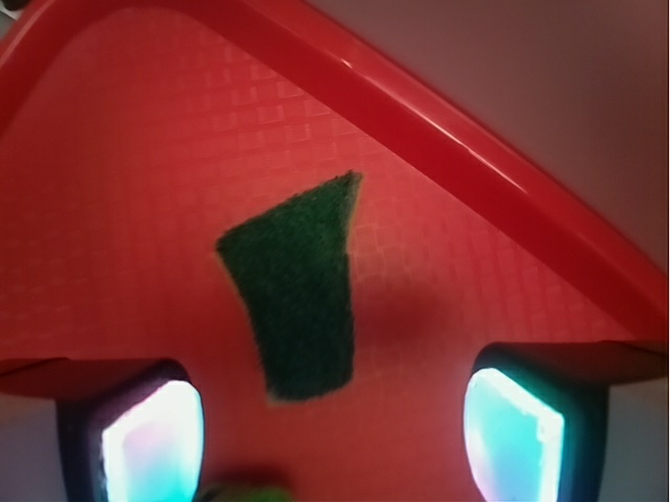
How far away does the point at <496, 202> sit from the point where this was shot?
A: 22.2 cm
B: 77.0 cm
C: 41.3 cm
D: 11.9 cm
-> D
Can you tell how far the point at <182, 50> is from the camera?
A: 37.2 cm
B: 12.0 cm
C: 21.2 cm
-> B
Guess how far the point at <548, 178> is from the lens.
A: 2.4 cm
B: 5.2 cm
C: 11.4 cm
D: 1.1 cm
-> C
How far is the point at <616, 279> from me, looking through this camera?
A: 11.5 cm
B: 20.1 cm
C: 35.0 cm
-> A
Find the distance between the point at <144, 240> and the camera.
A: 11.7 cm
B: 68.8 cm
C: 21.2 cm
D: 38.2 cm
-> A
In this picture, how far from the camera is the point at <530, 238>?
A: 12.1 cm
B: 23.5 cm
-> A
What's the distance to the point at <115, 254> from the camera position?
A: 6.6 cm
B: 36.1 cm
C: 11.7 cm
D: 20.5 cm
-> C
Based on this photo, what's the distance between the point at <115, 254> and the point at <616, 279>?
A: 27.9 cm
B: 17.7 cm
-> B
